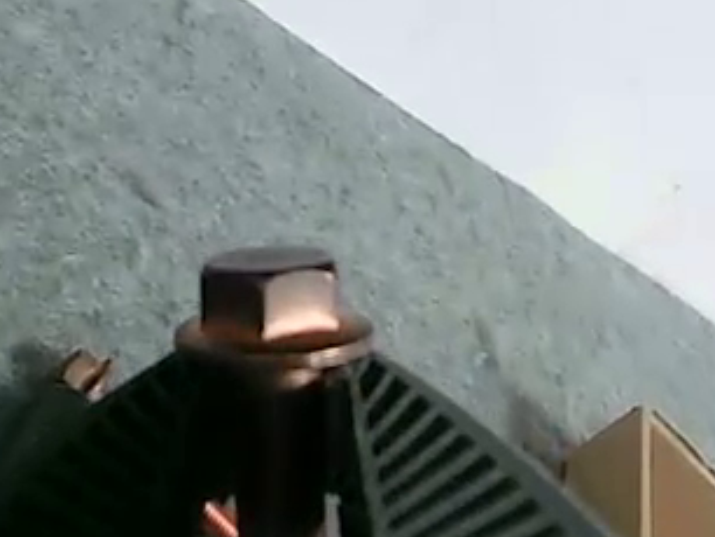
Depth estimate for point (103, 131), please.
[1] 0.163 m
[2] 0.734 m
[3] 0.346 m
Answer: 3
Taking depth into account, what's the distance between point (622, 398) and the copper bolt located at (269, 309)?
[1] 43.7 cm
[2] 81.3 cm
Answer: 1
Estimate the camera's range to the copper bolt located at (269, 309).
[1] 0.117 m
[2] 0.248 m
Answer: 1
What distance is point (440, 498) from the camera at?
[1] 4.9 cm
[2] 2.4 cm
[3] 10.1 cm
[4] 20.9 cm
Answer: 3
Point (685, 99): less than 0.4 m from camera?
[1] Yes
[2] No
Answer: 2
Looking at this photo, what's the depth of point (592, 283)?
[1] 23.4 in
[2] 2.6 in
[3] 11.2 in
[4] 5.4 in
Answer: 1
